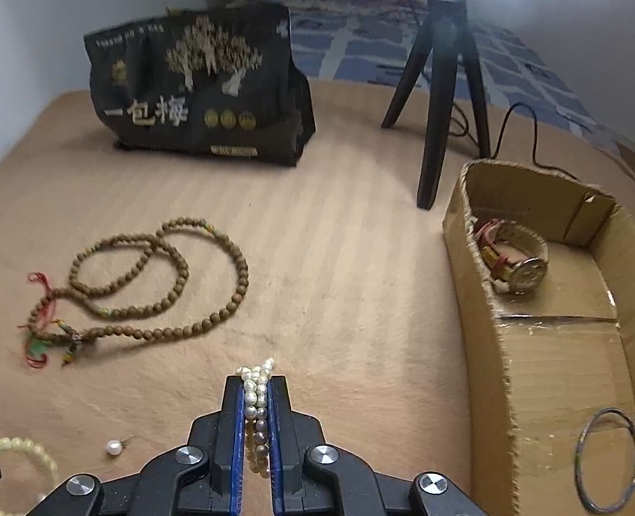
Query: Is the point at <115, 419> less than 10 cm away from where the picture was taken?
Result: no
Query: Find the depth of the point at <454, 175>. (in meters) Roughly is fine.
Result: 0.32 m
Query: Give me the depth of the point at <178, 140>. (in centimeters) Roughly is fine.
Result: 32 cm
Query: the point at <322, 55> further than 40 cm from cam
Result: yes
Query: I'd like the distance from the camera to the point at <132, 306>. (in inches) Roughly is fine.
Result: 8 in
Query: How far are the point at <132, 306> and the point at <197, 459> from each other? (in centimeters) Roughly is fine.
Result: 18 cm
